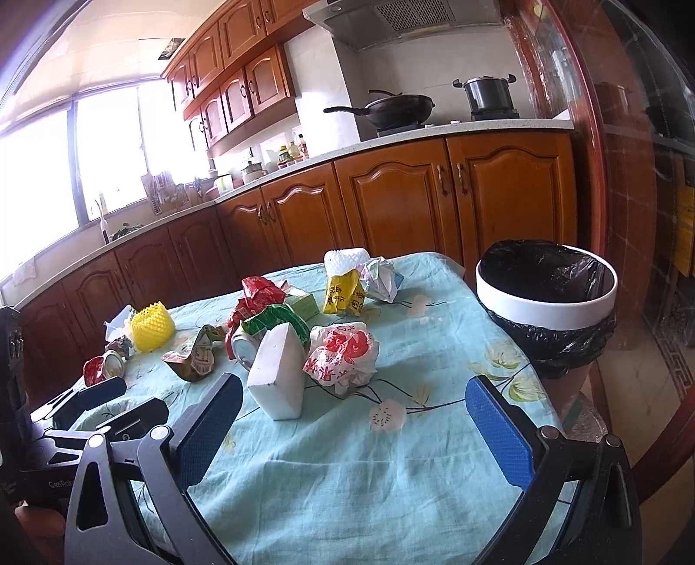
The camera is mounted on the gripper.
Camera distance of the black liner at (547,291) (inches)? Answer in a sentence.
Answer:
In this image, the depth of the black liner at (547,291) is roughly 13.4 inches.
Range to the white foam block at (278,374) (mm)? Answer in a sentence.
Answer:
The camera is separated from the white foam block at (278,374) by 194 millimeters.
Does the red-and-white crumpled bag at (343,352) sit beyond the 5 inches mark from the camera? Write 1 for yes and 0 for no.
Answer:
1
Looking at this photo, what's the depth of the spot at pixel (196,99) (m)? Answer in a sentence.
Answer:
The depth of the spot at pixel (196,99) is 1.289 meters.
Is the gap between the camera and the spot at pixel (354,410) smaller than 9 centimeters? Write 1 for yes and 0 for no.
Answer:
0
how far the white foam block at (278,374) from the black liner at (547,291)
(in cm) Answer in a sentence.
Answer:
As the crow flies, the white foam block at (278,374) to the black liner at (547,291) is 39.7 centimeters.
